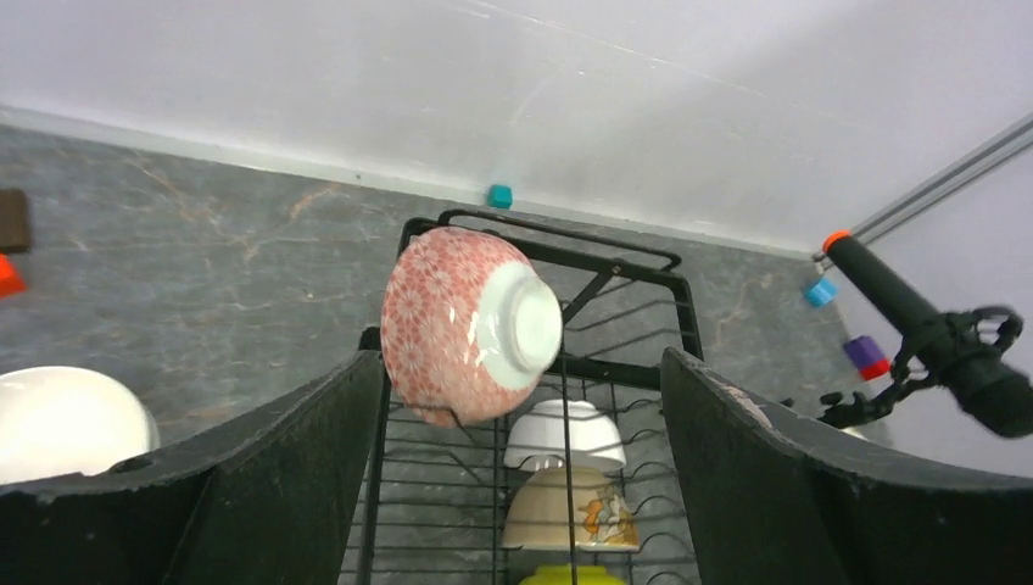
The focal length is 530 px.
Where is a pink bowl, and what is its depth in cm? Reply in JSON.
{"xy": [472, 322], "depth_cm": 25.9}
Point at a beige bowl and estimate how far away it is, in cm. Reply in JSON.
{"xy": [536, 530], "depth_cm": 41.3}
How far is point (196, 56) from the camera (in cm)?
49.2
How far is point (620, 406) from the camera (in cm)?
59.1
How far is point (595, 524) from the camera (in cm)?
40.1
